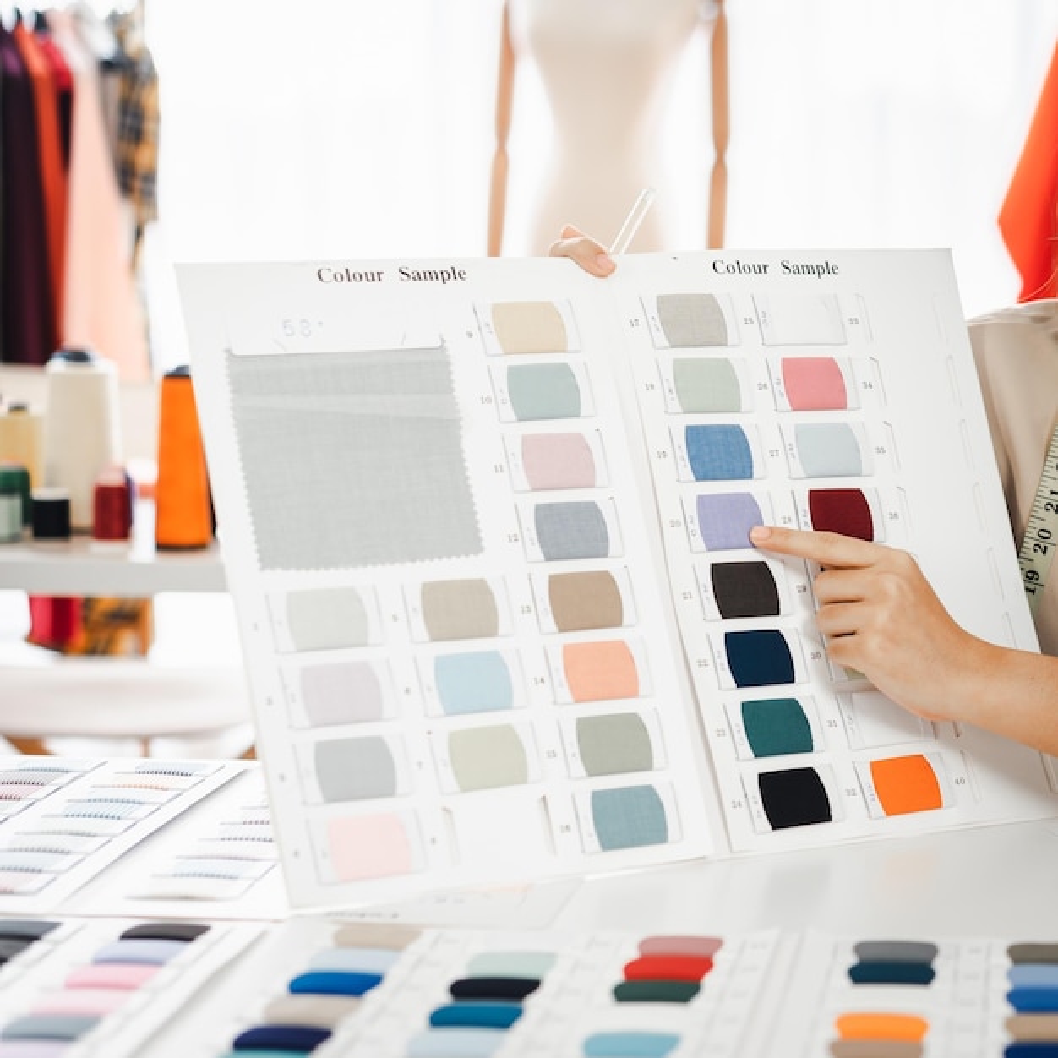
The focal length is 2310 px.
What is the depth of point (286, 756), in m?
1.266
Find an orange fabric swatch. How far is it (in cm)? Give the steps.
Pixel: (881, 1026)
Endpoints: (835, 1025), (928, 1026)
Apparent size = √((928 − 835)² + (1026 − 1025)²) = 93 px
Real size ≈ 4.6 cm
Distance from the camera = focal length × real size / apparent size = 2310 × 4.6 / 93 = 114.3 cm
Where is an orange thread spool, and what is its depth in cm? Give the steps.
Pixel: (181, 469)
Endpoints: (178, 367), (185, 546)
Apparent size = √((185 − 178)² + (546 − 367)²) = 179 px
Real size ≈ 16.9 cm
Distance from the camera = focal length × real size / apparent size = 2310 × 16.9 / 179 = 218.1 cm
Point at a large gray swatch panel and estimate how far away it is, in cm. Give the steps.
Pixel: (354, 458)
Endpoints: (229, 377), (479, 533)
Apparent size = √((479 − 229)² + (533 − 377)²) = 295 px
Real size ≈ 16.7 cm
Distance from the camera = focal length × real size / apparent size = 2310 × 16.7 / 295 = 130.8 cm
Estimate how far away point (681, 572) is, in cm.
135.1
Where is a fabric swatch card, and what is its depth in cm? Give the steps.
Pixel: (592, 556)
Endpoints: (220, 536), (1011, 570)
Apparent size = √((1011 − 220)² + (570 − 536)²) = 792 px
Real size ≈ 45.8 cm
Distance from the camera = focal length × real size / apparent size = 2310 × 45.8 / 792 = 133.6 cm
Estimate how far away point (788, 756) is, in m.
1.340
